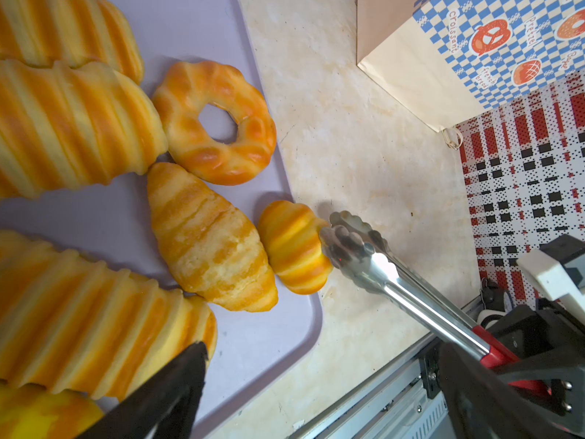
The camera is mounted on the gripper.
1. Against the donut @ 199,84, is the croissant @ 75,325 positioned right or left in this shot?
Left
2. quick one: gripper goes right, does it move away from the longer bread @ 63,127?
Yes
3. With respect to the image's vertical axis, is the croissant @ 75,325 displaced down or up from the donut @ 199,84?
Down
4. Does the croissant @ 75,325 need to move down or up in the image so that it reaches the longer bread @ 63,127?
Up
